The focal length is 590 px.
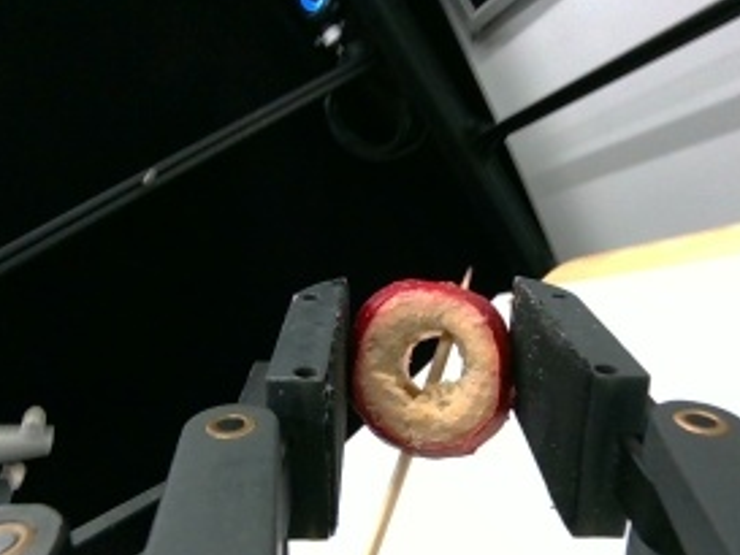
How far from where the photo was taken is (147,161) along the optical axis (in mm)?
1181

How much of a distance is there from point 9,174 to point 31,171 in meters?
0.035

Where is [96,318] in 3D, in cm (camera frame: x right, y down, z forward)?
(-51.4, 7.7, 111.3)

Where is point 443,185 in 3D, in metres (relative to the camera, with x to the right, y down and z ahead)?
(0.190, -0.238, 1.533)

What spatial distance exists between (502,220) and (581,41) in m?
0.493

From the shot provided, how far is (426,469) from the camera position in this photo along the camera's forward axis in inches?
15.31

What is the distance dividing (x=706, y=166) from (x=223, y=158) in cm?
115.0

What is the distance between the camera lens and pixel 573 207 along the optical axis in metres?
1.764

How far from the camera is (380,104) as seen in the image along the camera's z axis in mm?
1473

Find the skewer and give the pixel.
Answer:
[391,499]

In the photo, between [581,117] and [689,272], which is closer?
[689,272]

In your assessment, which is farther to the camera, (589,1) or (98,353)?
(589,1)

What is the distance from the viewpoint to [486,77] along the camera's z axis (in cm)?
173.6

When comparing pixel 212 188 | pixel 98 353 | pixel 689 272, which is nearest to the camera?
pixel 689 272

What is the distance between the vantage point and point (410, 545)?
325mm

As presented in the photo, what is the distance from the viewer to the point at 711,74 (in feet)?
4.386

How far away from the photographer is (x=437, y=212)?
1.519m

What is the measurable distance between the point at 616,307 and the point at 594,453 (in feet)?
1.304
